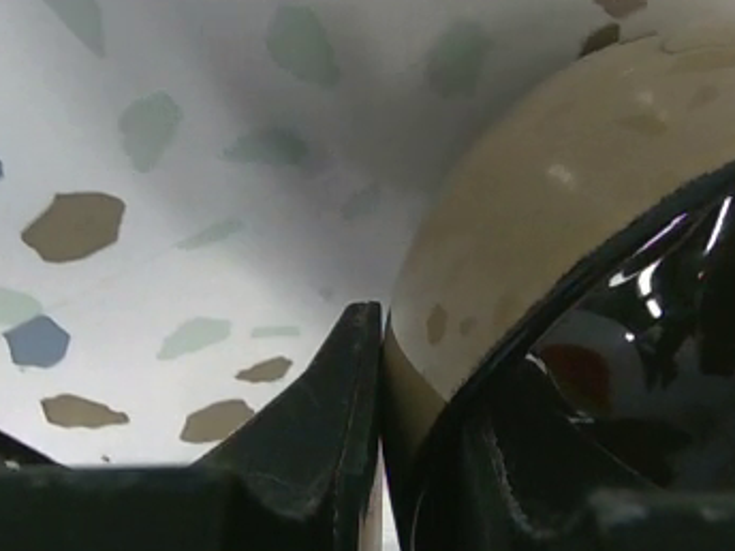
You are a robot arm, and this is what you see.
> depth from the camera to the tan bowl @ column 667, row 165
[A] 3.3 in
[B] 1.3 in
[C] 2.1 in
A
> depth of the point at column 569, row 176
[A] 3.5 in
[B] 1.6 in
A
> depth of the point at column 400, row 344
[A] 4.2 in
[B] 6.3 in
A
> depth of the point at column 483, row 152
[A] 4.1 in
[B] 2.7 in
A
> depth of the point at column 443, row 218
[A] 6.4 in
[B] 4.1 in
B
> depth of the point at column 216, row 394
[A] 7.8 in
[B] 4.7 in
A
